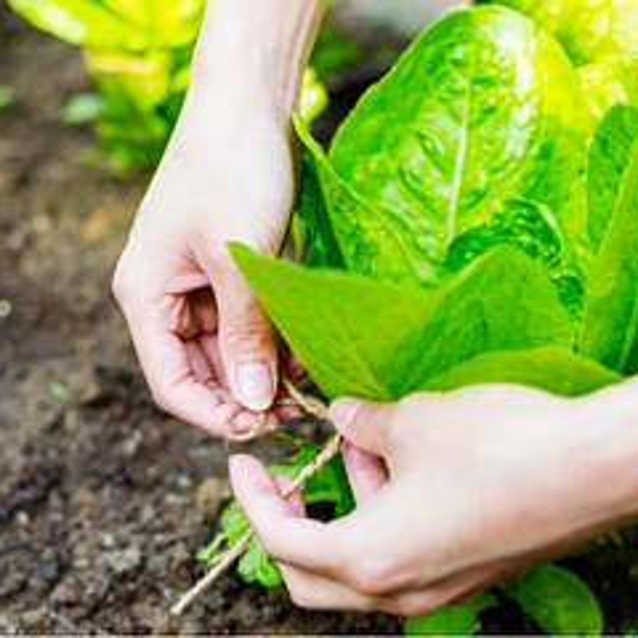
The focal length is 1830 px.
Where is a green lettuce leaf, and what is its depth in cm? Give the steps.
Pixel: (405, 320)
Endpoints: (275, 322), (567, 317)
Size in pixels = √((567 - 275)² + (322 - 317)²) = 292 px
Real size ≈ 13.0 cm
Depth = focal length × real size / size in pixels = 1830 × 13.0 / 292 = 81.5 cm
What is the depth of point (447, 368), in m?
0.84
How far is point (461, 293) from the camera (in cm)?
78.9
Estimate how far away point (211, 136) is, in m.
0.91
